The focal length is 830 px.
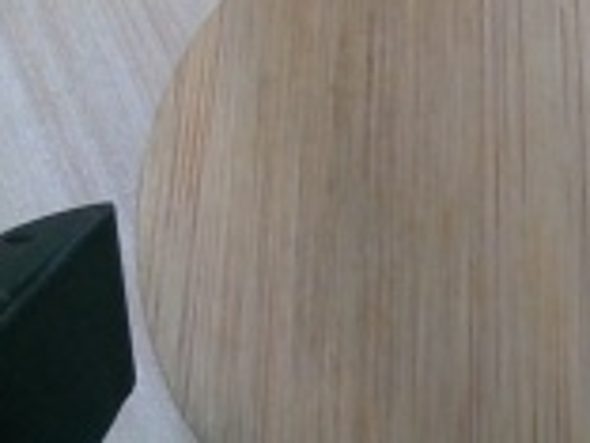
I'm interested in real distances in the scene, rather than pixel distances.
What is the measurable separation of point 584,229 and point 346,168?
22 mm

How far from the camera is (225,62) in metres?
0.077

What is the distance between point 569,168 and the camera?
2.82 inches

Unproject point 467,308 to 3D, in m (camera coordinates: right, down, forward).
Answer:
(0.015, 0.008, 0.071)

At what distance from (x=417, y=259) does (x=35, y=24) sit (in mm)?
127

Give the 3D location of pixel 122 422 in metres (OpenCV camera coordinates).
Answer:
(-0.030, 0.036, 0.158)

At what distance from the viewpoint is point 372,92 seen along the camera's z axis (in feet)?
0.247

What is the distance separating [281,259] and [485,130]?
22mm

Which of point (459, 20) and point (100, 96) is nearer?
point (459, 20)

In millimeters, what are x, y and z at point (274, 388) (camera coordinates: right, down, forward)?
(-1, 14, 72)

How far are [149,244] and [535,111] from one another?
3.7 centimetres

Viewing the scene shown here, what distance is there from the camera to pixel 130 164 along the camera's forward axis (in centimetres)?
16.6

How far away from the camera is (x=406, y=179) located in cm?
7.3

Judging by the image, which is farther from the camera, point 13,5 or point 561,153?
point 13,5

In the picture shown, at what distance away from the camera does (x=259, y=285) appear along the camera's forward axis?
73 millimetres

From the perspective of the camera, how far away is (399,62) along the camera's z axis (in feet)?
0.247

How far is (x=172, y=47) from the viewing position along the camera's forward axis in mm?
169

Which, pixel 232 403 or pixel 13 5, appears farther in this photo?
pixel 13 5

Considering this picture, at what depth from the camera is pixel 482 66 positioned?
0.074 meters

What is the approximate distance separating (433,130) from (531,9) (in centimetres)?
1.5

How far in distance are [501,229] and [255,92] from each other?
0.084ft
